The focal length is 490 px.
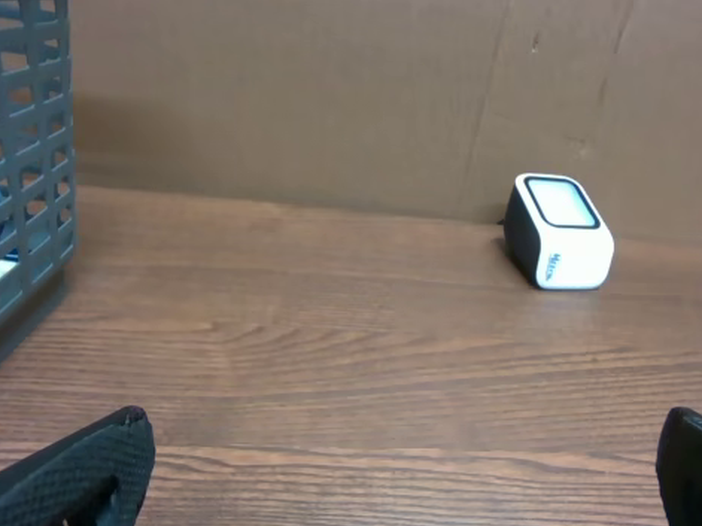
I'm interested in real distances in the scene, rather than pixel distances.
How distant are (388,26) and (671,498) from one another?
547 millimetres

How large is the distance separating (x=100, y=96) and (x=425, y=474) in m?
0.55

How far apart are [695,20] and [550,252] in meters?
0.33

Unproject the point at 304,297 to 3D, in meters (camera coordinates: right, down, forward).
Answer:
(-0.041, 0.031, 0.446)

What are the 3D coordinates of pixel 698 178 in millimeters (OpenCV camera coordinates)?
(471, -115, 612)

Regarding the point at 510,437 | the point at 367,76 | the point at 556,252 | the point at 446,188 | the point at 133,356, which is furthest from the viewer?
the point at 446,188

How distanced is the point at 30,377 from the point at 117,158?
1.178ft

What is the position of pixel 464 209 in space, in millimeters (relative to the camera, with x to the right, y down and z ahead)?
(152, -72, 638)

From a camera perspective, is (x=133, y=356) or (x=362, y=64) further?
(x=362, y=64)

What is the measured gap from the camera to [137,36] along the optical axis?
554mm

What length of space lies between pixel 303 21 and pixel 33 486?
55.3 cm

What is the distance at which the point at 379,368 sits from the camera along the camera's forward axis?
0.37m

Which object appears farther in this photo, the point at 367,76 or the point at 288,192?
the point at 288,192

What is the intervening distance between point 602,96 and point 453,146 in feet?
0.63

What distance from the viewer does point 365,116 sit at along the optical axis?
584mm

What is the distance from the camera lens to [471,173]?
61.5 cm

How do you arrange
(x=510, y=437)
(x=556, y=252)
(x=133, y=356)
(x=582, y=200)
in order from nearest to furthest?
(x=510, y=437)
(x=133, y=356)
(x=556, y=252)
(x=582, y=200)

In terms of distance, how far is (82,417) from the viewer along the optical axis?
30.9 centimetres

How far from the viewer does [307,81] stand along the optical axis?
0.57 meters

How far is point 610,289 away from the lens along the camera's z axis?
515mm

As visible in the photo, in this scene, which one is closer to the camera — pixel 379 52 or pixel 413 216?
pixel 379 52

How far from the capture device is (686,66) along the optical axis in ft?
1.78

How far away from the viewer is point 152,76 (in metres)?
0.57
